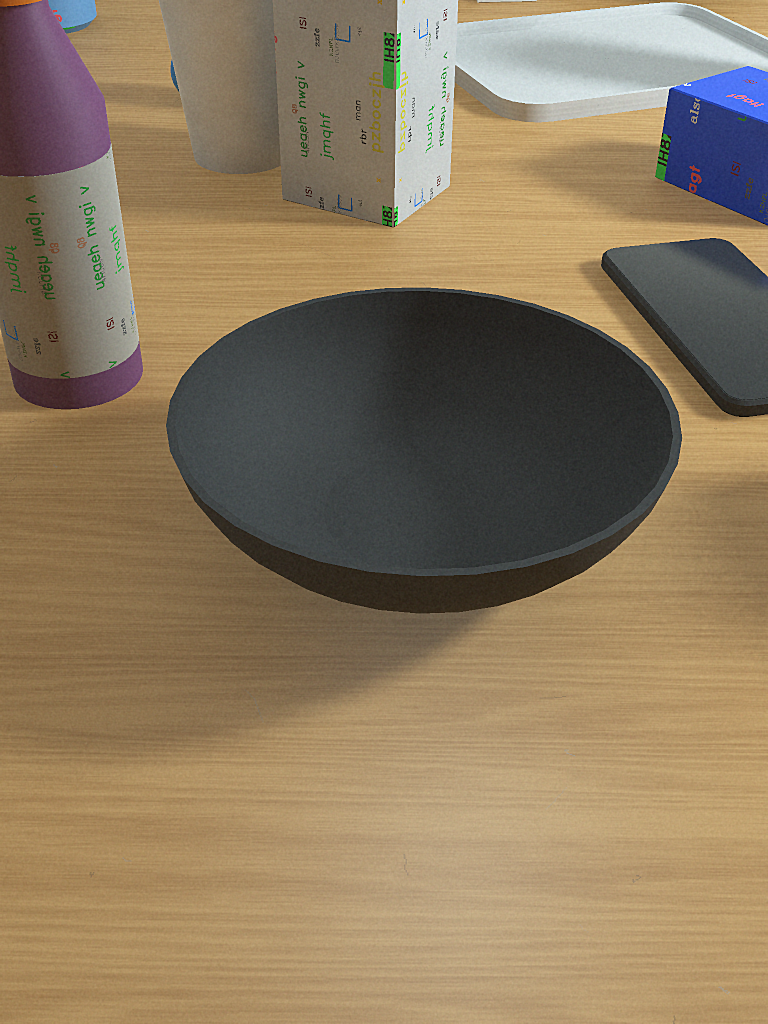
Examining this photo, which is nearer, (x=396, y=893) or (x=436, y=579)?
(x=396, y=893)

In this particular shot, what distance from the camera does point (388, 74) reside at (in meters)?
0.564

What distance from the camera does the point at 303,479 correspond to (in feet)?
1.405

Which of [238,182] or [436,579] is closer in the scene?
[436,579]

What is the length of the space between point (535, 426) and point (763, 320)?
0.149m

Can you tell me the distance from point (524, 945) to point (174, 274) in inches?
15.29

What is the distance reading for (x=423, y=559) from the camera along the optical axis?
1.295 ft

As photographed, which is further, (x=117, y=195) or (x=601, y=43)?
(x=601, y=43)

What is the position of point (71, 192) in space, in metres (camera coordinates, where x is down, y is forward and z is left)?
(-0.118, 0.420, 0.115)

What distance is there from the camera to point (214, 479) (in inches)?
15.50

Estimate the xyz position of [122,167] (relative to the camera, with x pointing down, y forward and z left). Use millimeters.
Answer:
(-204, 675, 155)

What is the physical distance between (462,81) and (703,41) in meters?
0.215

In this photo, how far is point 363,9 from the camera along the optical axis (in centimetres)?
55.2

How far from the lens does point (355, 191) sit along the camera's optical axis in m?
0.612

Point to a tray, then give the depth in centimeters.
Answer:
[598,59], 83.3 centimeters

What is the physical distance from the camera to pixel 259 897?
296 mm

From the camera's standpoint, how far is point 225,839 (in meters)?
0.310

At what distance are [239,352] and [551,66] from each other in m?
0.502
